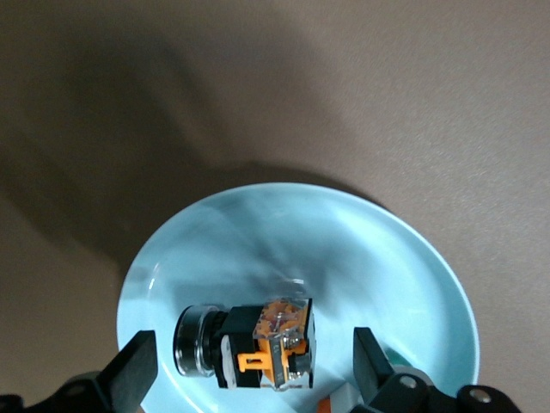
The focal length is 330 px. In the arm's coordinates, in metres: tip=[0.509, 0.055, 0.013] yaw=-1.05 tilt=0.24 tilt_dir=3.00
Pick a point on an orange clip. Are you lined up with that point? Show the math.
Orange clip: pixel (268, 360)
Spot straight below the gripper: (256, 336)
Error right in the picture ≈ 0.009 m
Error up in the picture ≈ 0.002 m
Picture right, in the arm's axes = (cos(yaw), sin(yaw)) = (cos(-1.05), sin(-1.05)) = (0.498, -0.867)
Picture up, in the arm's axes = (-sin(yaw), cos(yaw)) = (0.867, 0.498)
Move = error right · picture right + error up · picture up = 0.009 · (0.498, -0.867) + 0.002 · (0.867, 0.498) = (0.006, -0.007) m
Goal = tip + move = (0.509, 0.055) + (0.006, -0.007) = (0.515, 0.048) m
Distance to move = √(0.006² + (-0.007)²) = 0.009 m
Lined up (within 0.02 m)? 0.009 < 0.02, so yes
